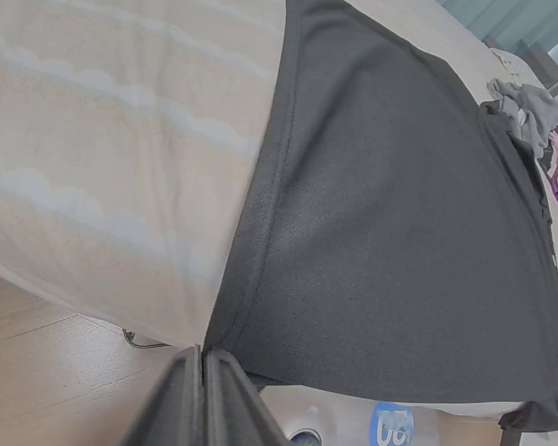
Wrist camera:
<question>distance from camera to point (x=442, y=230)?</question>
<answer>234 millimeters</answer>
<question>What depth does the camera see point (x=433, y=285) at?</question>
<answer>211 millimeters</answer>
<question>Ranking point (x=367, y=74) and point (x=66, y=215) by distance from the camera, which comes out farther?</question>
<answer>point (x=367, y=74)</answer>
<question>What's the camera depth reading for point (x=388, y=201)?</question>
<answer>208 millimeters</answer>
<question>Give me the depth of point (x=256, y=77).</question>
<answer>199 millimeters</answer>
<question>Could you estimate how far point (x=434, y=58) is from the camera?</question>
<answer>387 millimeters</answer>
